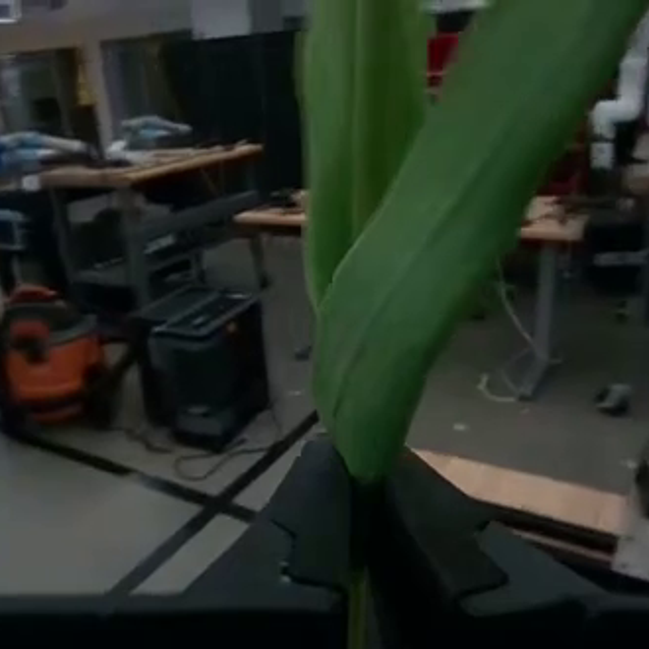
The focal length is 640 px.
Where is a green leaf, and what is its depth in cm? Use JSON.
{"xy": [543, 48], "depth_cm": 7.0}
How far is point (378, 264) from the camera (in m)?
0.086
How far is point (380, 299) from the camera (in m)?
0.085
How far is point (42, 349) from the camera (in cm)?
289.0
